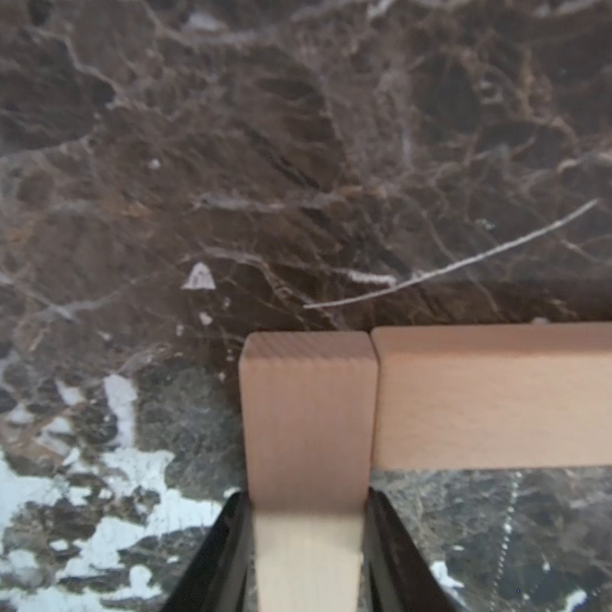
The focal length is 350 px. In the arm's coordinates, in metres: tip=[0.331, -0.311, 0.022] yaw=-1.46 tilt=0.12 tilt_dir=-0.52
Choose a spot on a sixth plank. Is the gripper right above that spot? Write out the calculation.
Sixth plank: at (580, 398)
Spot straight below the gripper: (310, 511)
Offset right in the picture ≈ 0.059 m
Offset up in the picture ≈ 0.038 m
Picture right, in the arm's axes = (cos(yaw), sin(yaw)) = (cos(-1.46), sin(-1.46)) = (0.111, -0.994)
Picture up, in the arm's axes = (-sin(yaw), cos(yaw)) = (0.994, 0.111)
Move = offset right × picture right + offset up × picture up = 0.059 × (0.111, -0.994) + 0.038 × (0.994, 0.111) = (0.044, -0.054) m
New position = tip + move = (0.331, -0.311) + (0.044, -0.054) = (0.375, -0.365) m
Length of the move = √(0.044² + (-0.054)²) = 0.070 m
Lined up (within 0.02 m)? 0.070 ≥ 0.02, so no
